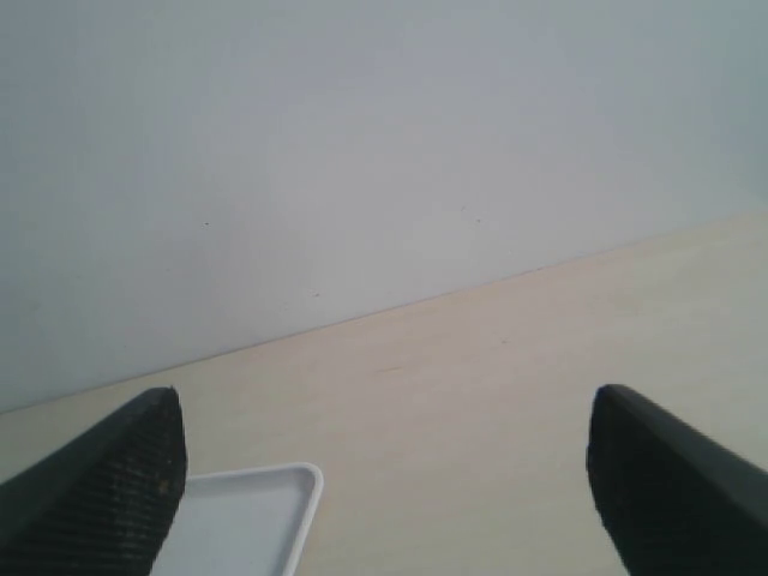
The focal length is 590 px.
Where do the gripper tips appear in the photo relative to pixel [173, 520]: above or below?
In the photo, the gripper tips are above pixel [173, 520].
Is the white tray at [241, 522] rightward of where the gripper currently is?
no
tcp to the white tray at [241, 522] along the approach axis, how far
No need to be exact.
0.25m in the pointing direction.
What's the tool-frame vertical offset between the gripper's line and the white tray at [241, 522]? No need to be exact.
0.27m down.
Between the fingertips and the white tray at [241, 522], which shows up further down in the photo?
In the photo, the white tray at [241, 522] appears further down.
